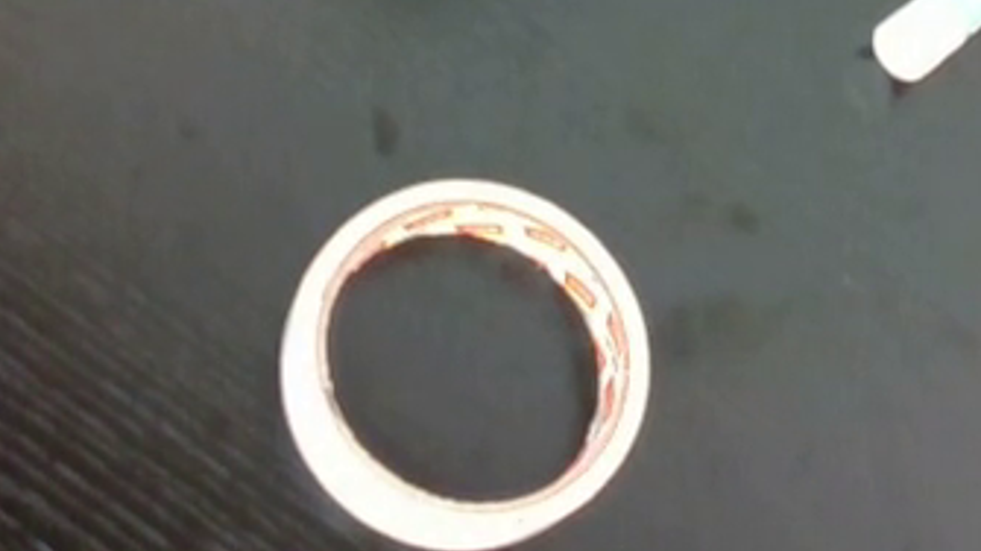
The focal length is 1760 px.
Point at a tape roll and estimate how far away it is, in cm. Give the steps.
Location: (496, 215)
Edge pixels: (360, 212), (563, 517)
Span in pixels = sqrt((563 - 360)^2 + (517 - 212)^2) = 366 px
True span: about 9.2 cm
Depth = focal length * true span / span in pixels = 1760 * 9.2 / 366 = 44.2 cm
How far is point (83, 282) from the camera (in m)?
0.442
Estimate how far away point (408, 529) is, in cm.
43.8
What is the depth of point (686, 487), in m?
0.479
